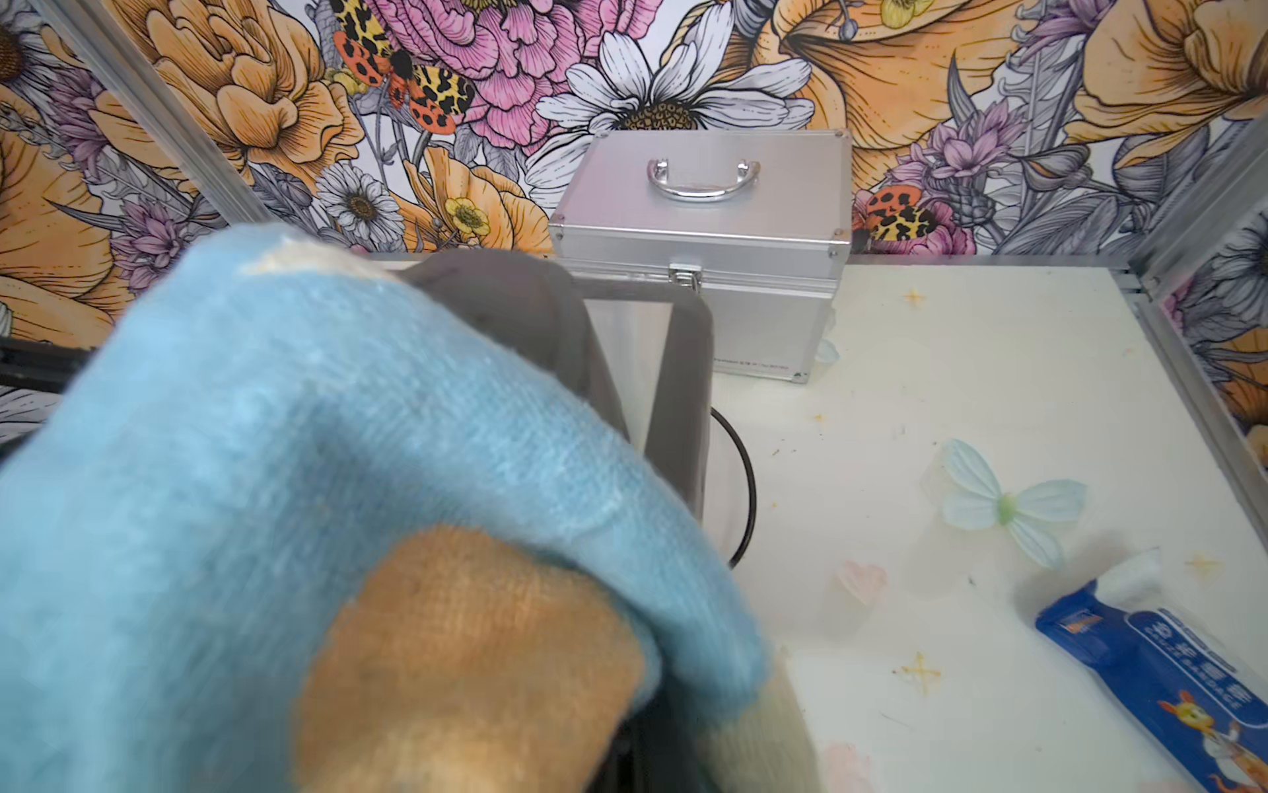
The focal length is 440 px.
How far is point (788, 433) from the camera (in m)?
0.437
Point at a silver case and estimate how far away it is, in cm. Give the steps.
Location: (755, 249)
Edges: (558, 256), (846, 256)
Size in the image = 846 - 558 = 288 px
True size ≈ 25.1 cm
Depth = focal length × true size / size in the image = 440 × 25.1 / 288 = 38.3 cm
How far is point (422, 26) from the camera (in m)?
0.466
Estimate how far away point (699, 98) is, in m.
0.480
